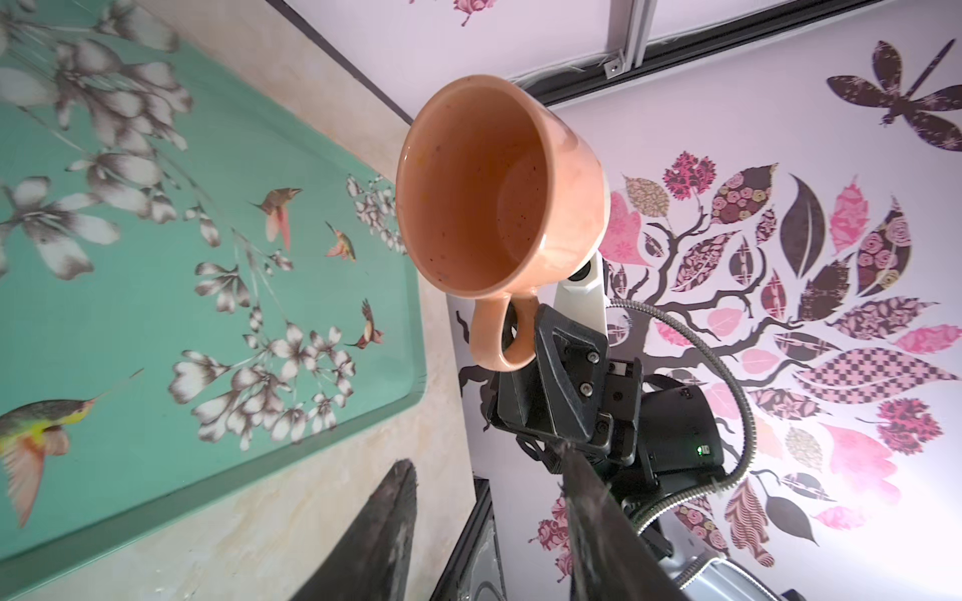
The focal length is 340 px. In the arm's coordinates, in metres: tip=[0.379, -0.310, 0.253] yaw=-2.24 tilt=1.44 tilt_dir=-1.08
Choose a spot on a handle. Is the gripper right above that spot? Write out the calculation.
Handle: at (509, 359)
Where the gripper would land: (1, 516)
Error right in the image ≈ 0.049 m
Error up in the image ≈ 0.059 m
Image right, in the arm's axes = (cos(yaw), sin(yaw)) = (cos(-2.24), sin(-2.24)) = (-0.620, -0.784)
Image up, in the arm's axes = (-sin(yaw), cos(yaw)) = (0.784, -0.620)
Move = error right × image right + error up × image up = 0.049 × (-0.620, -0.784) + 0.059 × (0.784, -0.620) = (0.016, -0.075) m
Goal = tip + move = (0.379, -0.310) + (0.016, -0.075) = (0.395, -0.385) m
Length of the move = √(0.016² + (-0.075)²) = 0.077 m
Lined up (within 0.02 m)? 0.077 ≥ 0.02, so no
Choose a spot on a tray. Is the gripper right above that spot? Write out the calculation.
Tray: at (155, 166)
Where the gripper would land: (1, 516)
Error right in the image ≈ -0.049 m, after correcting for the viewing angle (in raw pixels, the point is right of the landing spot)
Error up in the image ≈ 0.186 m
Image right, in the arm's axes = (cos(yaw), sin(yaw)) = (cos(-2.24), sin(-2.24)) = (-0.620, -0.784)
Image up, in the arm's axes = (-sin(yaw), cos(yaw)) = (0.784, -0.620)
Move = error right × image right + error up × image up = -0.049 × (-0.620, -0.784) + 0.186 × (0.784, -0.620) = (0.176, -0.077) m
Goal = tip + move = (0.379, -0.310) + (0.176, -0.077) = (0.555, -0.387) m
Length of the move = √(0.176² + (-0.077)²) = 0.192 m
Lined up (within 0.02 m)? 0.192 ≥ 0.02, so no
